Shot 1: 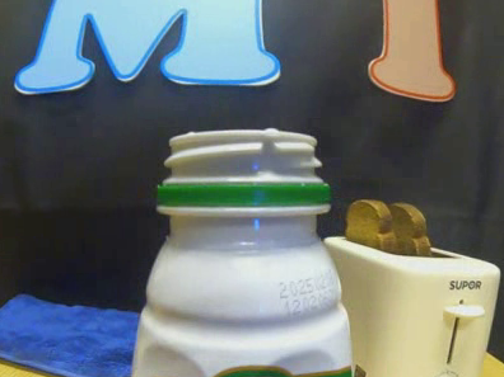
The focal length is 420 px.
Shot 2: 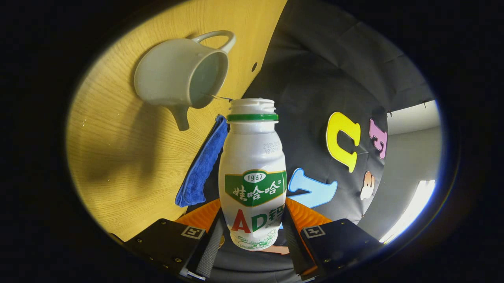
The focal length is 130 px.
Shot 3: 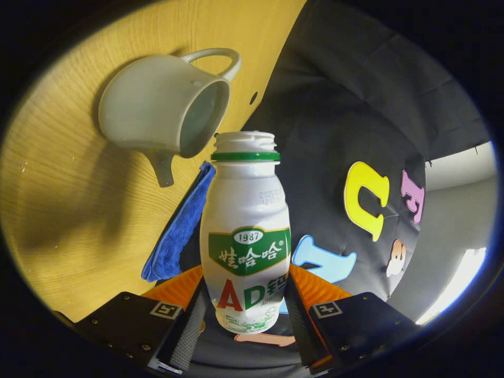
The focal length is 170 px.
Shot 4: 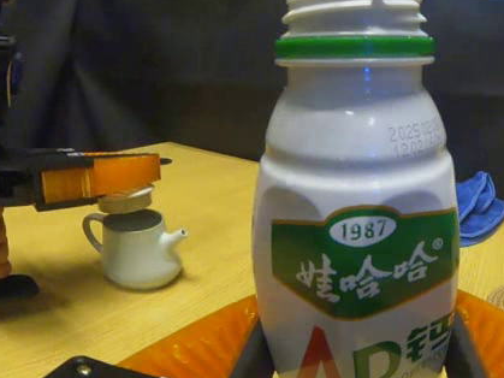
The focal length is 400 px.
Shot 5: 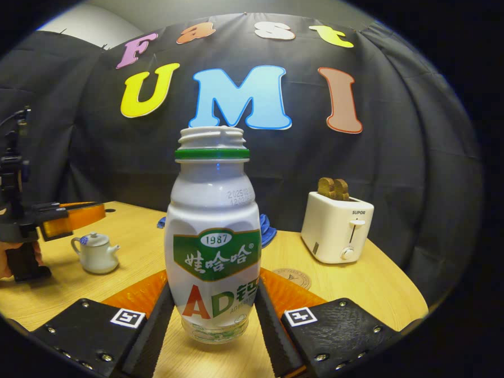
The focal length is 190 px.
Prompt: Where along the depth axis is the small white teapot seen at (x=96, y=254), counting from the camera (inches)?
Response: ~8.2 inches.

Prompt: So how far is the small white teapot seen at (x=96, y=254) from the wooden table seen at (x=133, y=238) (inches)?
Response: ~7.9 inches.

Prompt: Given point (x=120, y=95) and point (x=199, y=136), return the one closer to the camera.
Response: Point (x=199, y=136).

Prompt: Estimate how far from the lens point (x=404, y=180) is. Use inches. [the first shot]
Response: ~21.4 inches.

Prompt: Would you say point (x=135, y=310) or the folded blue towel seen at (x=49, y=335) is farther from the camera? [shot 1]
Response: Point (x=135, y=310).

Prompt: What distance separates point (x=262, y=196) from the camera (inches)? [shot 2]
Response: ~3.1 inches.

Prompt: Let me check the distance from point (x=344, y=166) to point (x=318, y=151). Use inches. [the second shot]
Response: ~8.6 inches.

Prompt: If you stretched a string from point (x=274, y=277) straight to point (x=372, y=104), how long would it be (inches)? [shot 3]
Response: ~35.6 inches.

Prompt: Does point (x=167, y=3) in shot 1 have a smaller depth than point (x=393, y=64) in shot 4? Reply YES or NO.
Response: NO.

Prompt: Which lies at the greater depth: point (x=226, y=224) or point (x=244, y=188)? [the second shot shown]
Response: Point (x=226, y=224).

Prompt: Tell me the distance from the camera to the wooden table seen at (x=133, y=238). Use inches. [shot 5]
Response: ~15.8 inches.

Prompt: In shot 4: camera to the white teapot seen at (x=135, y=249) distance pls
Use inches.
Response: ~13.5 inches.

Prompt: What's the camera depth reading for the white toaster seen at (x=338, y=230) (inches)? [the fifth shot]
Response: ~13.5 inches.

